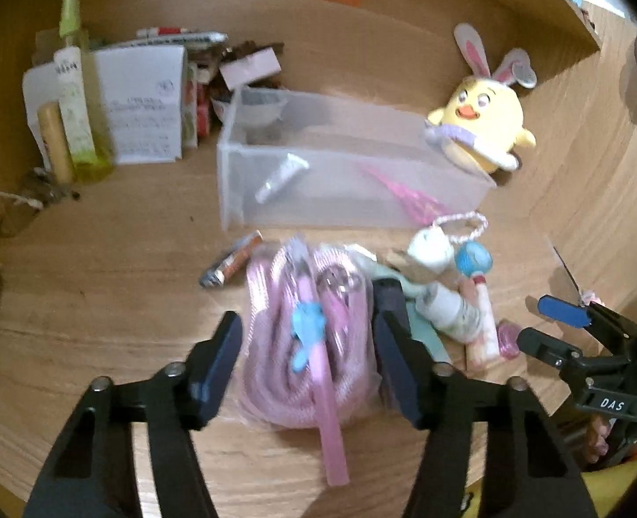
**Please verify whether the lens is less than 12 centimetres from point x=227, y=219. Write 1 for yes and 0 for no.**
0

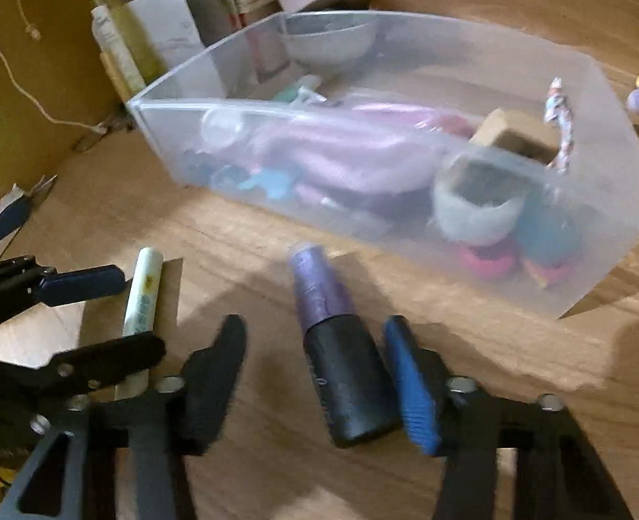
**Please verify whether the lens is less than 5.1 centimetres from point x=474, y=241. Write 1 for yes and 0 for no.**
0

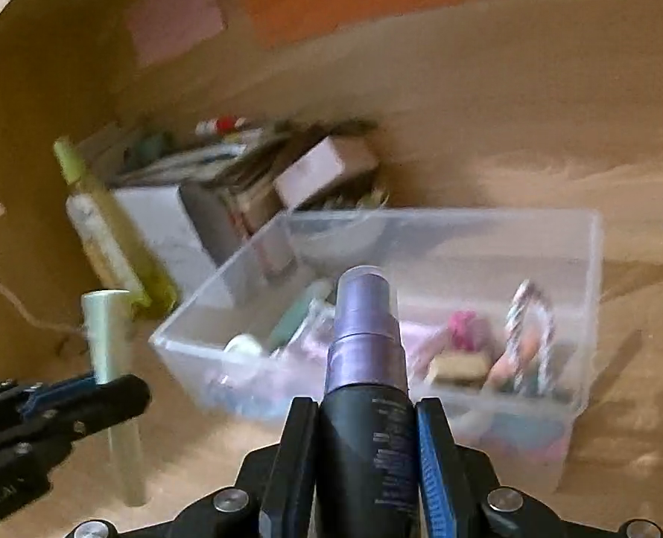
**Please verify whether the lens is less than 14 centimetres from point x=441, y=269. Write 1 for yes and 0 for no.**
0

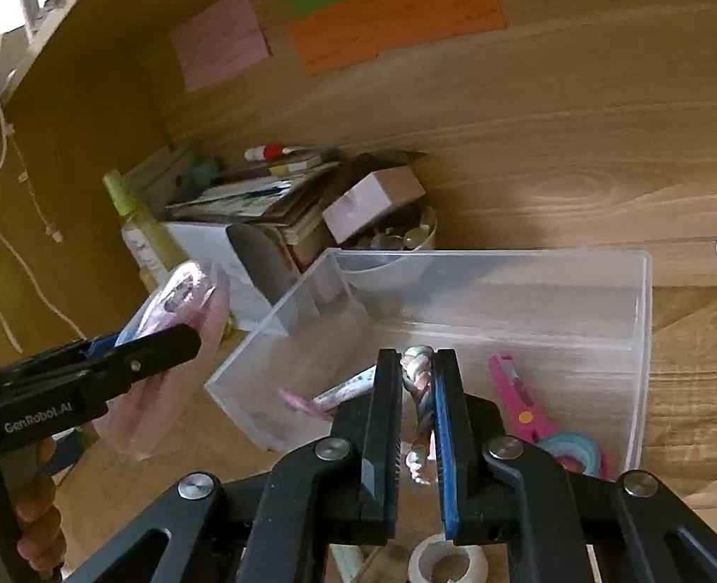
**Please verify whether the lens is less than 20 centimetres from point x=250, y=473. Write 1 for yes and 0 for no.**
0

